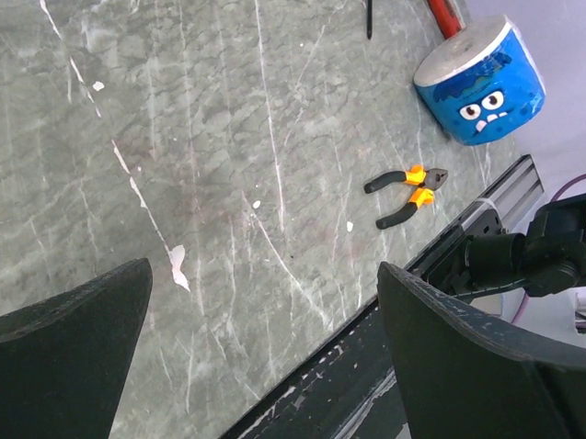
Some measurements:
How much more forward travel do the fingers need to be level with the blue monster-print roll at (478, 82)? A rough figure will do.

About 12 inches, forward only.

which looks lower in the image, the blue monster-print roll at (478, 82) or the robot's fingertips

In the image, the robot's fingertips appear lower than the blue monster-print roll at (478, 82).

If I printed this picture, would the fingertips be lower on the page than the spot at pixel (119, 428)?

No.

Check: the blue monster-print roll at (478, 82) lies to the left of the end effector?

no

